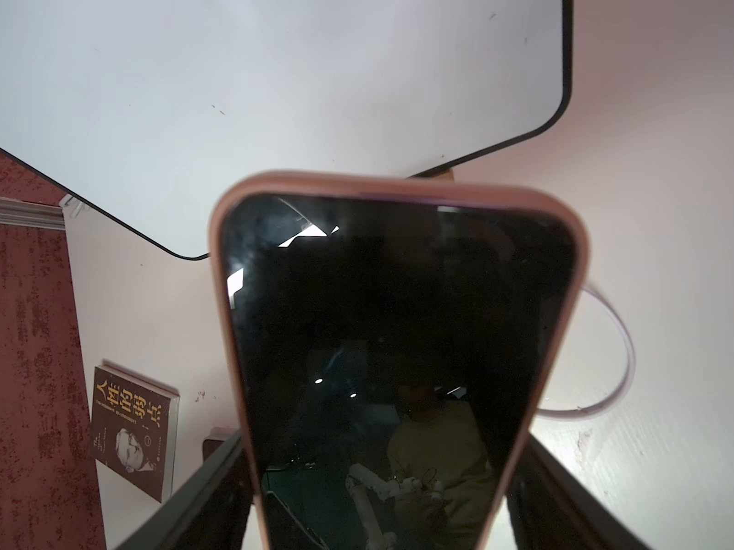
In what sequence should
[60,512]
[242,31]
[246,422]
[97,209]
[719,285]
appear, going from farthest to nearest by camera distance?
[60,512]
[97,209]
[719,285]
[242,31]
[246,422]

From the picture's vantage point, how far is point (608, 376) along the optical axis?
24.5cm

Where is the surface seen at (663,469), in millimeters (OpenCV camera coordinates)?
(226, 138, 229)

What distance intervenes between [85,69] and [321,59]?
154 mm

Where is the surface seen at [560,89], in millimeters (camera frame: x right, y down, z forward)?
(127, -114, 197)

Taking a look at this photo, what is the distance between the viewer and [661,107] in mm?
233

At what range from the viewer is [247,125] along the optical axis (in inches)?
9.10

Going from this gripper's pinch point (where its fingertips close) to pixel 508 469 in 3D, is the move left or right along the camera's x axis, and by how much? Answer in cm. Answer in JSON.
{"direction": "right", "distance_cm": 3.3}

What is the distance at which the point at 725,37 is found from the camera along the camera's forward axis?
0.217 metres

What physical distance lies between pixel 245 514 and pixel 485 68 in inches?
9.31

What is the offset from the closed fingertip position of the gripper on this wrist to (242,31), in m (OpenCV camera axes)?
(-0.076, -0.183, 0.086)

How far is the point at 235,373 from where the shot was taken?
0.071m

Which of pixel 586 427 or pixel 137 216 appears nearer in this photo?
pixel 586 427

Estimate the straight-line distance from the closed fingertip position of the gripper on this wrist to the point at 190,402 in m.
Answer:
0.472

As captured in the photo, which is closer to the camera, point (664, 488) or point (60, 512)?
point (664, 488)

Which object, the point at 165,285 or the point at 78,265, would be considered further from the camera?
the point at 78,265

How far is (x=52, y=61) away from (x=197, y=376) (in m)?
0.373

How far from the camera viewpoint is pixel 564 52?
18.0cm

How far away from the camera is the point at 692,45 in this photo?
0.225 metres

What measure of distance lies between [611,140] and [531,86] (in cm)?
10.7

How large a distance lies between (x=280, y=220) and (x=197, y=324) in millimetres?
471

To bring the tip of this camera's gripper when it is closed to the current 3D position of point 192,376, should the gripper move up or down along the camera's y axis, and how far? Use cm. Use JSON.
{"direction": "down", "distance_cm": 9.0}

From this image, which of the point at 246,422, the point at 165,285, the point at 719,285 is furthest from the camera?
the point at 165,285

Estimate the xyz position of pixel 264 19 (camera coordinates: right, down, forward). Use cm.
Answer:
(-5.8, -13.6, 17.6)

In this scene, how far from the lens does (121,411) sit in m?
0.515

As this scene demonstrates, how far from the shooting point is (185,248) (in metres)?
0.364

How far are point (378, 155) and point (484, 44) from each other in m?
0.098
